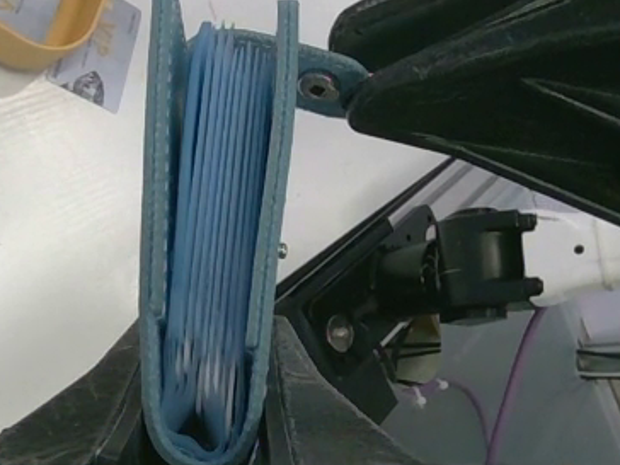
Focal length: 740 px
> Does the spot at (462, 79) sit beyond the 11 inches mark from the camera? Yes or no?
No.
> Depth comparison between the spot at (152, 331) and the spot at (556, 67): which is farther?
The spot at (556, 67).
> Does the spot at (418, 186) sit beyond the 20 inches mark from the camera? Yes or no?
Yes.
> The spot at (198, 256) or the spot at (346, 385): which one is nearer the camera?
The spot at (198, 256).
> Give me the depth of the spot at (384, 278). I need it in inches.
24.6 inches.
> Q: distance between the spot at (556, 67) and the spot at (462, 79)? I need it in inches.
0.8 inches.
